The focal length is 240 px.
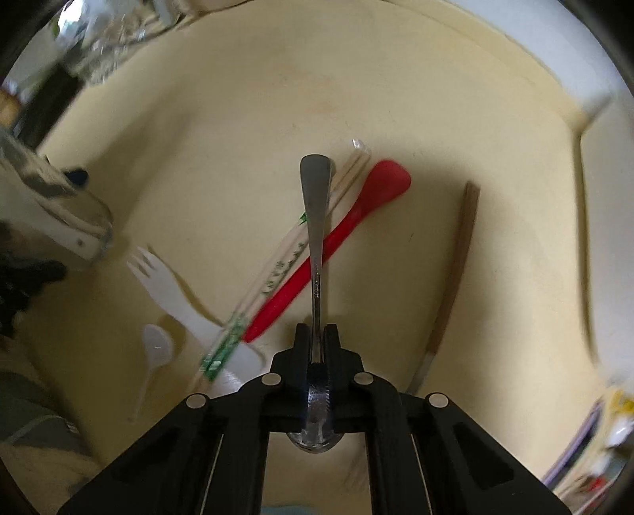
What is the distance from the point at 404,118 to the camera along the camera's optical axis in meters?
0.145

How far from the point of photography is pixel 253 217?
138 mm

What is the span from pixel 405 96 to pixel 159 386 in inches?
10.96

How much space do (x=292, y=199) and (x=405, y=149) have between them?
84 mm

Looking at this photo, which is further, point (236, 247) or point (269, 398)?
point (236, 247)

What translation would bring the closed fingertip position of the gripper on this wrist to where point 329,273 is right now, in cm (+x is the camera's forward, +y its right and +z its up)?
(0.3, 0.7, 3.4)

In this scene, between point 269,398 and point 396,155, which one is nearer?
point 269,398

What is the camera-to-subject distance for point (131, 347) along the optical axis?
13.0 centimetres

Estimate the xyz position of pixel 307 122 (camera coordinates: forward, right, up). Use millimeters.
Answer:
(146, -4, 101)

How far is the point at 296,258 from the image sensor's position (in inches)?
5.24

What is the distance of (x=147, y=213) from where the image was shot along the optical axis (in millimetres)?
141

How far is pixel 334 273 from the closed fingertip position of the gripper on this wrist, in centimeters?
3.6

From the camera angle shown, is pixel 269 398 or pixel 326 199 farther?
pixel 326 199

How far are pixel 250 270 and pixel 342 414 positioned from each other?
0.301ft

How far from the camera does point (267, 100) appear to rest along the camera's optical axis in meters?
0.150

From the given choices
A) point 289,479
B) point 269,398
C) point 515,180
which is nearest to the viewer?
point 269,398

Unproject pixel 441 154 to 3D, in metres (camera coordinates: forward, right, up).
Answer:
(0.140, 0.090, 0.080)

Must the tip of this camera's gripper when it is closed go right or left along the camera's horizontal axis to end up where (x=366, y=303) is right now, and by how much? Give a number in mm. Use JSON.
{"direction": "right", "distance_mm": 28}

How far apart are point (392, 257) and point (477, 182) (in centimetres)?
9.1

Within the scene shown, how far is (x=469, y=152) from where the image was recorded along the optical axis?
0.140 metres

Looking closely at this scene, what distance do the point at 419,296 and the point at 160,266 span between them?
0.159 metres

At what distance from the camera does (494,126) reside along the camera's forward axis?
0.471 ft

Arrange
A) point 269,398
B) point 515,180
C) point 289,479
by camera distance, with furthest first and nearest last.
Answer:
point 515,180, point 289,479, point 269,398

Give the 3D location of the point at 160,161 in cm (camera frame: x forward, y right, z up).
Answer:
(14.7, -11.6, 8.3)

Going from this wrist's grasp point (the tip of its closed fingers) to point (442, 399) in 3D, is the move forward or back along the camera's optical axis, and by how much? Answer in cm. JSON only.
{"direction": "back", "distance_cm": 6.6}

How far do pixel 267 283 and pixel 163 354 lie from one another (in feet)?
0.278

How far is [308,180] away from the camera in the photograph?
0.426 feet
